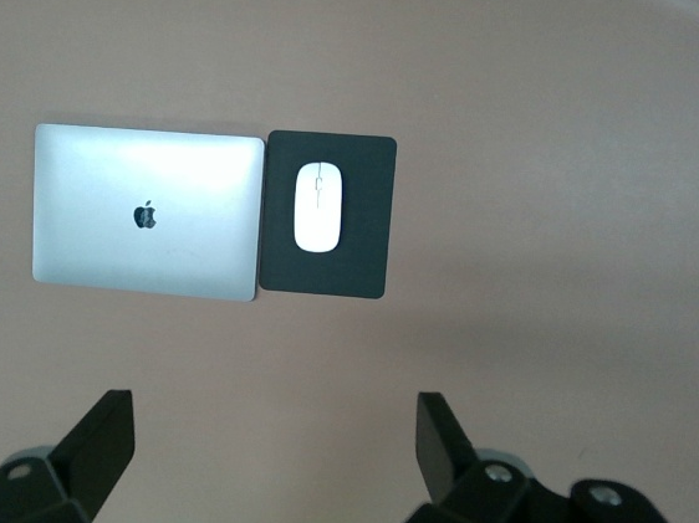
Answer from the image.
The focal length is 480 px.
Q1. Suppose wrapping paper unrolled sideways across the frame reached the white mouse first and the silver laptop second. Which edge, right or left, did it start at?
A1. right

Q2. Suppose an object were set at the exact midpoint of the silver laptop and the white mouse. Would it show up right of the silver laptop in the image?
A2. yes

Q3. Is the arm less likely to bump nearby things while moving the white mouse than while moving the silver laptop?
A3. yes

